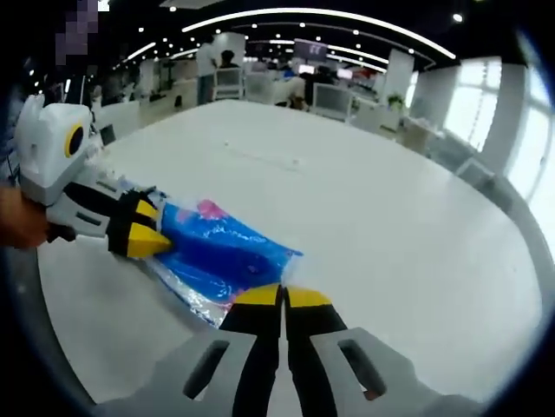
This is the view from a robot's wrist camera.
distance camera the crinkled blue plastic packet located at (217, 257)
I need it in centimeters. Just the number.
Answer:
13.9
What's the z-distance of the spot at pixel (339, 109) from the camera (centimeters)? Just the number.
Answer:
180.6
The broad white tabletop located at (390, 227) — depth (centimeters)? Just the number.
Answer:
29.2
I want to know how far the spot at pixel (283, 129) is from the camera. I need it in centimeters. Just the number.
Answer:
61.3
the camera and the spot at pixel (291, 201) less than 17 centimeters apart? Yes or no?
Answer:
no
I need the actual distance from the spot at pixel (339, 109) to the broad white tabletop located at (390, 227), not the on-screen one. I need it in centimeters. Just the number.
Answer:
194.1
